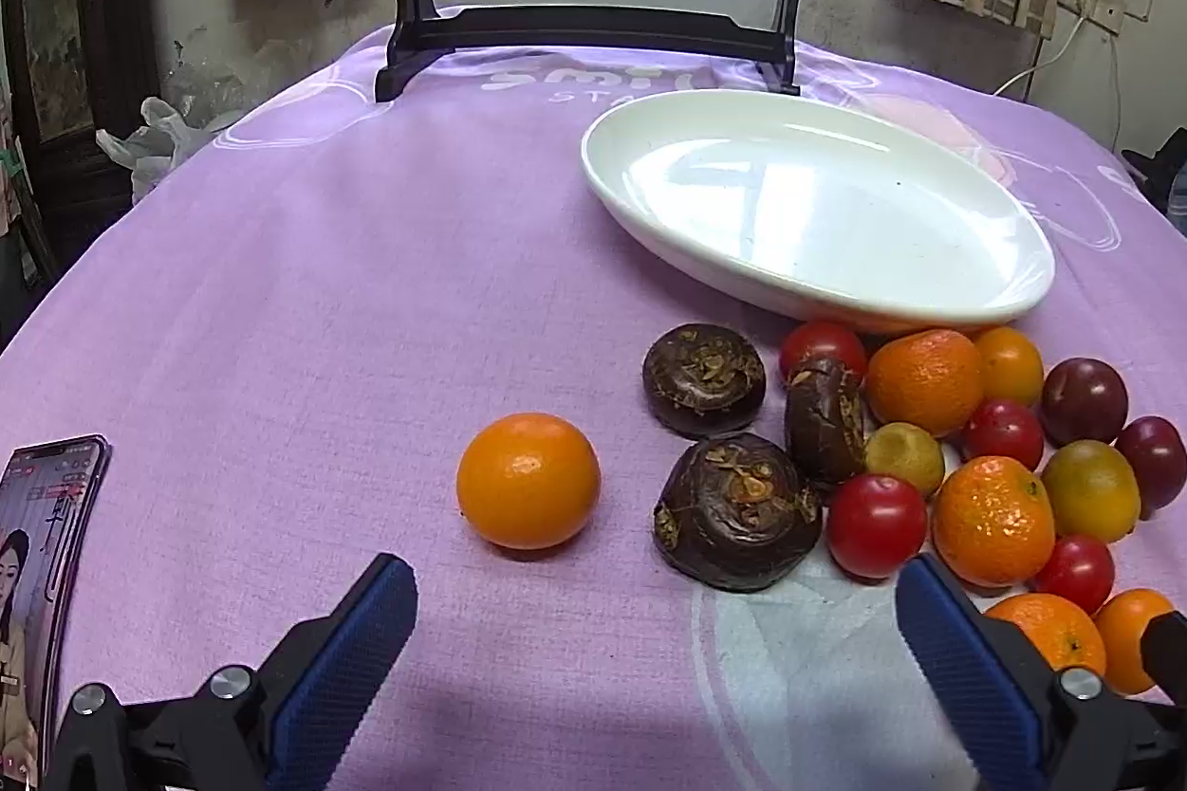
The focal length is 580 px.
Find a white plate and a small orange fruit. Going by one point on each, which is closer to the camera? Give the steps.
White plate: pixel (802, 208), depth ≈ 30.1 cm
Small orange fruit: pixel (528, 477), depth ≈ 14.4 cm
Depths: 14.4 < 30.1
Answer: small orange fruit
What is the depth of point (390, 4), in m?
0.90
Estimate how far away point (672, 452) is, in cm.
19.1
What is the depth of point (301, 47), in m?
0.93
